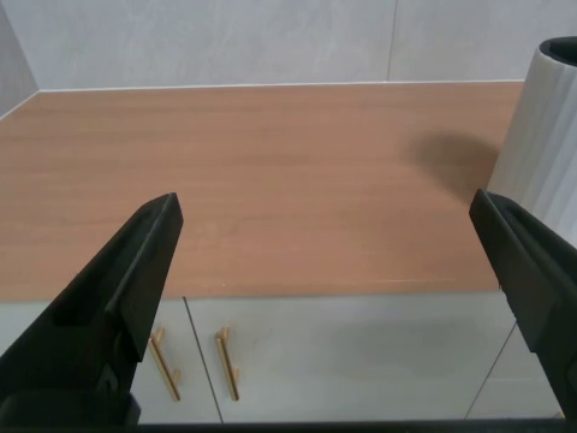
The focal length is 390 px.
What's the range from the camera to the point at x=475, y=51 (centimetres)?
82.7 cm

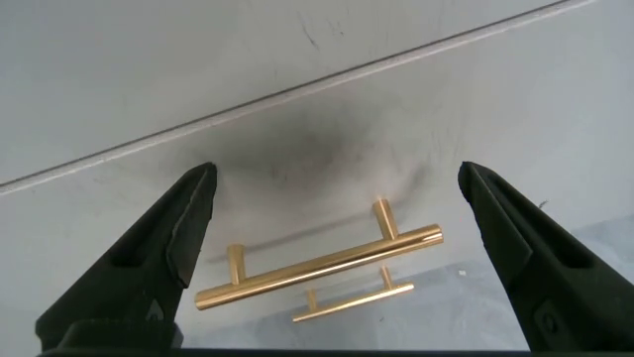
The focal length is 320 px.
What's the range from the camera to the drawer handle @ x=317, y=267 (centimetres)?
19.2 cm

